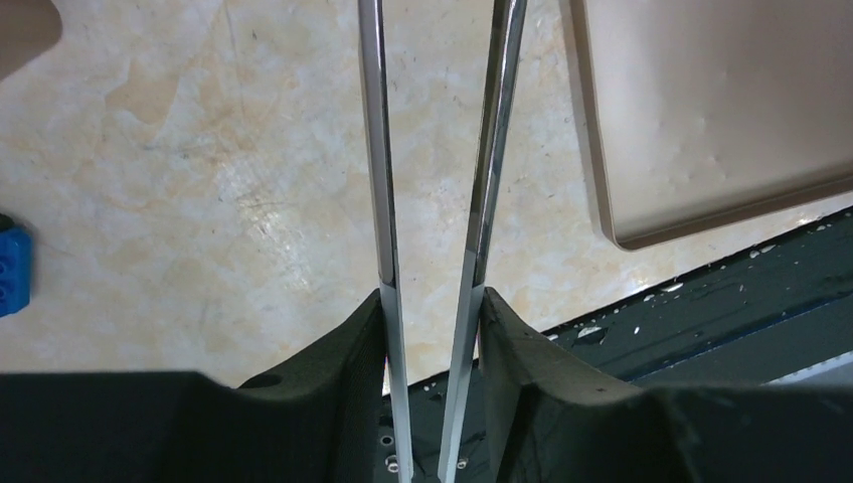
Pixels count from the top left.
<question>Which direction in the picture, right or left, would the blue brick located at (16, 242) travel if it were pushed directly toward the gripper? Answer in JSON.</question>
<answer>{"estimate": "right"}</answer>
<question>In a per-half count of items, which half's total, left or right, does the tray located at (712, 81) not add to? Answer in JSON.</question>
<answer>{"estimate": "left"}</answer>
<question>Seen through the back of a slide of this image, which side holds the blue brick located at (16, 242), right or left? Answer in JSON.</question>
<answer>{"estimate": "right"}</answer>
